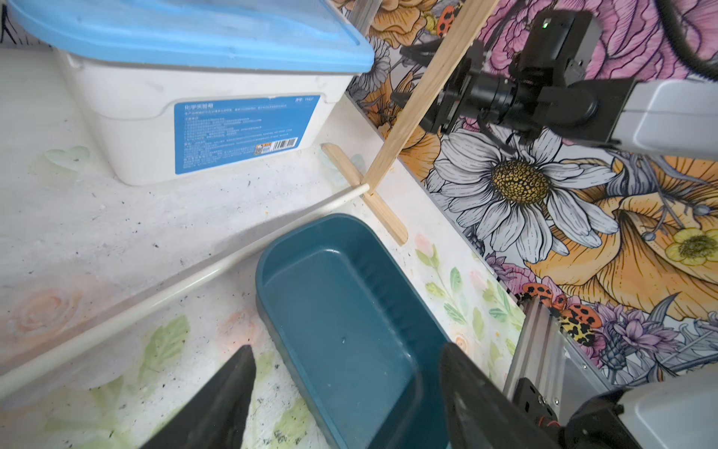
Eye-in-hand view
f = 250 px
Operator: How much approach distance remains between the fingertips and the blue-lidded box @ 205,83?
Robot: Roughly 19.1 cm
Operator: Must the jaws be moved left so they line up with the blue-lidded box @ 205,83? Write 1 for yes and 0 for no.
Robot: 1
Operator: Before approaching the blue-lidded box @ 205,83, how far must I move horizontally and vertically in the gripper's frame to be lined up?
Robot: Left by 13.1 cm, up by 8.6 cm
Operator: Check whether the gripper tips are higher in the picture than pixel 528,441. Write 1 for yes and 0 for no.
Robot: 1
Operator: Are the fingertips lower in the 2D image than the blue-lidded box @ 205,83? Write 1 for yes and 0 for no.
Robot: 1
